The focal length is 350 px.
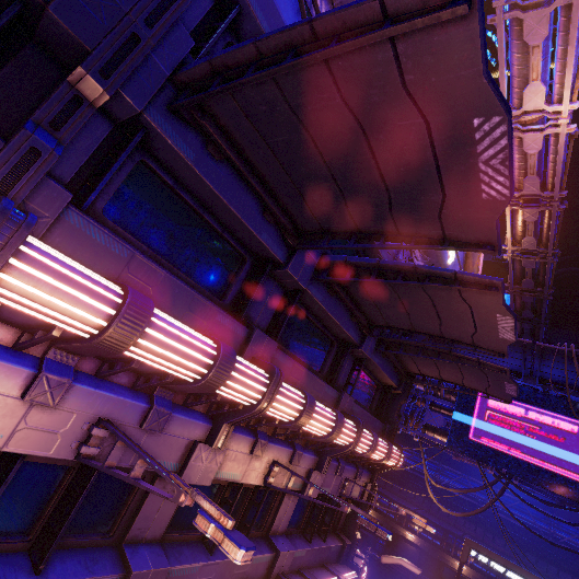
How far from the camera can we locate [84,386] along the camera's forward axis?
16.9ft

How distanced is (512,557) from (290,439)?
38914mm

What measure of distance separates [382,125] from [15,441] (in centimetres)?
623

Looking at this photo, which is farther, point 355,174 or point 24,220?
point 355,174

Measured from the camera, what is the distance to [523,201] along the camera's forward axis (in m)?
18.8

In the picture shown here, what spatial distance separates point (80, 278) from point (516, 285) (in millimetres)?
28693

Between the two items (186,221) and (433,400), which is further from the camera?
(433,400)

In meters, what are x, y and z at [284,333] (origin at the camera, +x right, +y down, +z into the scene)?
(-0.12, 1.20, 9.59)

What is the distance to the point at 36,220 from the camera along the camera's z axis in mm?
3683

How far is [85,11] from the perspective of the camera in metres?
4.23

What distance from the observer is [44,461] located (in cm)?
543

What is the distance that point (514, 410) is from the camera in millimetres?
17224

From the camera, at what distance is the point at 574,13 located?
10888 mm

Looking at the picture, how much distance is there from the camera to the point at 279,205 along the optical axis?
7251 mm

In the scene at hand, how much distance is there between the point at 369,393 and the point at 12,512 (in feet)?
39.4

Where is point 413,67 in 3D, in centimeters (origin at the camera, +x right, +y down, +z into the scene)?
(132, -236, 367)

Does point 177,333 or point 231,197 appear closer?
point 177,333

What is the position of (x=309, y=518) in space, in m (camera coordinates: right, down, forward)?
(0.70, 7.84, 11.96)

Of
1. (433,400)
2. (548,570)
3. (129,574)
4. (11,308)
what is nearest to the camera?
(11,308)

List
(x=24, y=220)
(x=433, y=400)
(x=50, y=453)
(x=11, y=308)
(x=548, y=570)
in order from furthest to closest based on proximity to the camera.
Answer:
1. (x=548, y=570)
2. (x=433, y=400)
3. (x=50, y=453)
4. (x=11, y=308)
5. (x=24, y=220)

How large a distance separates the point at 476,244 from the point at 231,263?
486 centimetres

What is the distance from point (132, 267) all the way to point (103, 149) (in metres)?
1.79

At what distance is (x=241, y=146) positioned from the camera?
6.09 meters
